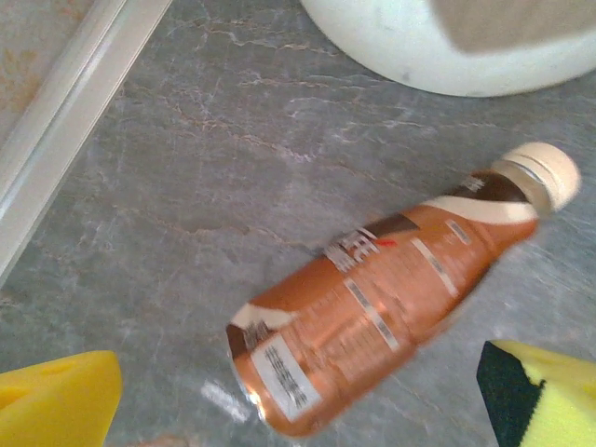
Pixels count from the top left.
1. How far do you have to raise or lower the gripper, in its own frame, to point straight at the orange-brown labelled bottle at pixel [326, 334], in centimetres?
2.1 cm down.
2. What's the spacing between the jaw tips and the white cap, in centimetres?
Around 13.8 cm.
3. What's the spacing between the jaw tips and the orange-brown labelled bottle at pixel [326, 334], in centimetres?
Around 4.0 cm.
